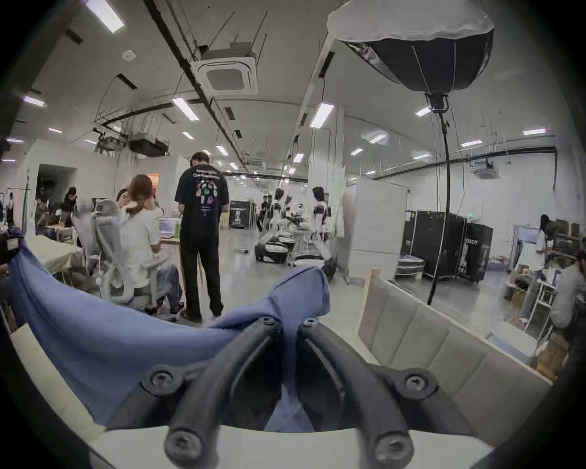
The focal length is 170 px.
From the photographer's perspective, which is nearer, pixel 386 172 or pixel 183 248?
pixel 183 248

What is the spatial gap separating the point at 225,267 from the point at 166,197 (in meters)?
4.709

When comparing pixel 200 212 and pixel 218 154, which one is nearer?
pixel 200 212

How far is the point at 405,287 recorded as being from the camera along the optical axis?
2.624 m

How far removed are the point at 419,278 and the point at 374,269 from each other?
338.1cm

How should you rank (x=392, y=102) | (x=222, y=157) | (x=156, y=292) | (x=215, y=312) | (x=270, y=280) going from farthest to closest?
(x=222, y=157)
(x=392, y=102)
(x=270, y=280)
(x=215, y=312)
(x=156, y=292)

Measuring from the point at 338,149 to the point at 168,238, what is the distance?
564.1 centimetres

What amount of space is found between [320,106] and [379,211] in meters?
2.516

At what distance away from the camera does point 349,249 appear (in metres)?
2.944

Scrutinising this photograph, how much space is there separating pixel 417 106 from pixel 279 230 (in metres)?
5.767

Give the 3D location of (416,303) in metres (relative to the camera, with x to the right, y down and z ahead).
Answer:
(0.455, 0.253, 0.503)

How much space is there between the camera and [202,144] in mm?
5861

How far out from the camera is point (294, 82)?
3.698 metres

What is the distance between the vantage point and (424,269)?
10.237 feet

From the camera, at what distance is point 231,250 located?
4.220m

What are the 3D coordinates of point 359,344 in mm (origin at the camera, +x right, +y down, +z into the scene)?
(342, 566, 737)

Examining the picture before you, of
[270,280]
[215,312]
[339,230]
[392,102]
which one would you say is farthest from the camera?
[392,102]

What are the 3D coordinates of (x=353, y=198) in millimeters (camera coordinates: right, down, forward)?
(1074, -643, 2915)

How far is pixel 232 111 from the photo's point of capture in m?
5.277

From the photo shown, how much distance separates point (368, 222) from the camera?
9.022 feet

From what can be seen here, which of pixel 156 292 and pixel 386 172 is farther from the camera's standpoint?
pixel 386 172

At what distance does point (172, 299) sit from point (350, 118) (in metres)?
7.397

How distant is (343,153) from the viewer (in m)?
5.857
